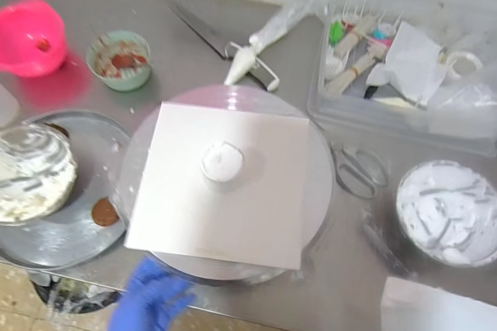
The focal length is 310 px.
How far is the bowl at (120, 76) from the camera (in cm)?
63.8
